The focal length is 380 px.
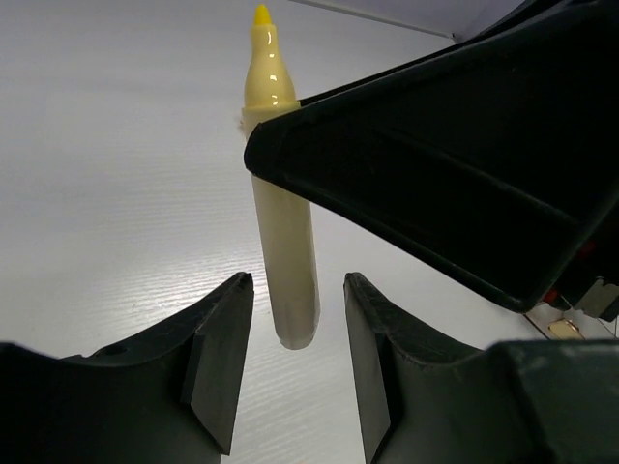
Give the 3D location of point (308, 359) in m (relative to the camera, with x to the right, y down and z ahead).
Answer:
(-0.003, 0.099, 0.308)

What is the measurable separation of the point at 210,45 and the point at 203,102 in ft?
0.305

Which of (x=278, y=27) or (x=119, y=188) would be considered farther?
(x=278, y=27)

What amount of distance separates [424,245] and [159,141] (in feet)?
1.022

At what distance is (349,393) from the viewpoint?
0.309 meters

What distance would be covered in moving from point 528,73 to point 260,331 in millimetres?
262

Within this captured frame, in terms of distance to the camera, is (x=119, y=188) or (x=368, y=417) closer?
(x=368, y=417)

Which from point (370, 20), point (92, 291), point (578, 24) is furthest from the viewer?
point (370, 20)

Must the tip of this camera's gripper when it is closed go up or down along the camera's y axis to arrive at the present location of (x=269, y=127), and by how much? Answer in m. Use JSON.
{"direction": "up", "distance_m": 0.043}

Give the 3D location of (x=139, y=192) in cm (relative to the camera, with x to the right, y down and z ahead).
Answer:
(-14.2, -3.7, 30.9)

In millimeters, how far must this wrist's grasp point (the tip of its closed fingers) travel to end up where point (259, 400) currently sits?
166

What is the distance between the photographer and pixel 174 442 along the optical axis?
0.074m

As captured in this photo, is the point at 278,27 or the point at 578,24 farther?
the point at 278,27

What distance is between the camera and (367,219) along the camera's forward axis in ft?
0.305

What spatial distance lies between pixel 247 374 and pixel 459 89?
0.253 m

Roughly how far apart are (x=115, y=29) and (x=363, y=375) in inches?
16.84

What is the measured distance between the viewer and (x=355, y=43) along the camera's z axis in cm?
58.2

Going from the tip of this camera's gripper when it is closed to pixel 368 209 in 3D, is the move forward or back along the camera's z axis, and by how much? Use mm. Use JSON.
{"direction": "back", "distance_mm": 57}

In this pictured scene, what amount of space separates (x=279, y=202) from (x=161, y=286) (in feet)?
0.687

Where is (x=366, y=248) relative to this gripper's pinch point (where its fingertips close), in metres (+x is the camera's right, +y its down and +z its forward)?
(0.062, -0.005, 0.243)

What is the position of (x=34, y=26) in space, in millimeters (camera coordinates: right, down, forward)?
(-250, -190, 338)

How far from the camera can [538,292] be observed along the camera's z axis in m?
0.085

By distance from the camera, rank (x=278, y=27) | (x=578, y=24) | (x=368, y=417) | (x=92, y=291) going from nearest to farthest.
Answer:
(x=578, y=24), (x=368, y=417), (x=92, y=291), (x=278, y=27)

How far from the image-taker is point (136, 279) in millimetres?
276

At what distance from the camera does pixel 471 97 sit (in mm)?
82

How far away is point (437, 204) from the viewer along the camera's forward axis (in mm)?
88

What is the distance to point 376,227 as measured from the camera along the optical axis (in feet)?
0.304
